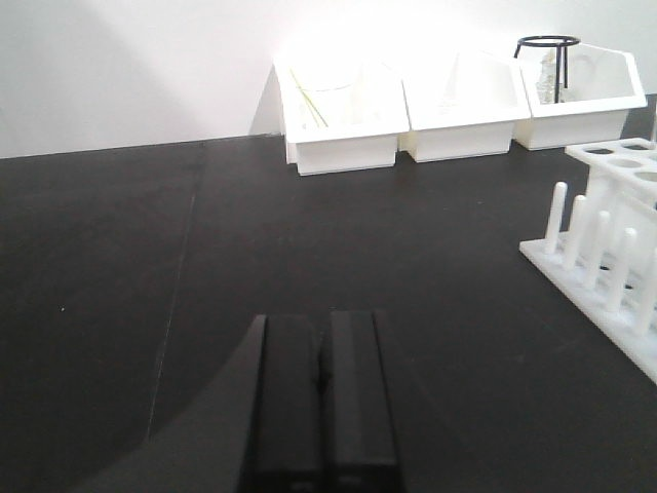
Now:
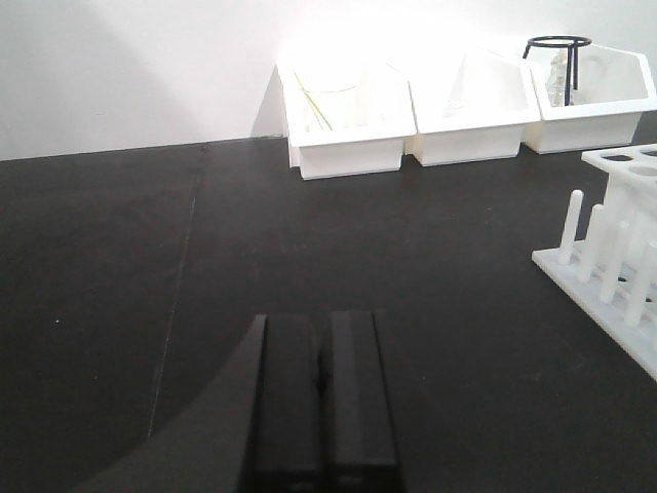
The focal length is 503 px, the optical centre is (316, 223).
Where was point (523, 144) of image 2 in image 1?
[513, 140]
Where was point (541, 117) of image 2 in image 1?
[531, 114]
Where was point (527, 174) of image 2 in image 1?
[517, 169]
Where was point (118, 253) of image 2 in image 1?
[120, 246]
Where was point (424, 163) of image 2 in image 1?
[418, 159]
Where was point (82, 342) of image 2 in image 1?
[87, 329]
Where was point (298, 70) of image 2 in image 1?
[294, 69]
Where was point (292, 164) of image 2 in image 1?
[289, 161]
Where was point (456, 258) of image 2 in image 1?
[447, 249]
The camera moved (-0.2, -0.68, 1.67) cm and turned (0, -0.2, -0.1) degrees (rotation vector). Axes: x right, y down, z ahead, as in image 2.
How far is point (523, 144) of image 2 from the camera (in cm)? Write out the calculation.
Same point in image 1: (513, 140)
Lens distortion: small
With the camera's turn undone = (513, 140) rotated by (0, 0.2, 0.1) degrees = (515, 140)
Shift in x = 515 - 523 = -8 px, too small to triangulate
Depth ≈ 71.1 cm
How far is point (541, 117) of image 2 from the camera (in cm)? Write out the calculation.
Same point in image 1: (531, 114)
Lens distortion: small
With the camera's turn undone = (531, 114) rotated by (0, 0.2, 0.1) degrees = (533, 114)
Shift in x = 533 - 541 = -8 px, too small to triangulate
Depth ≈ 62.7 cm
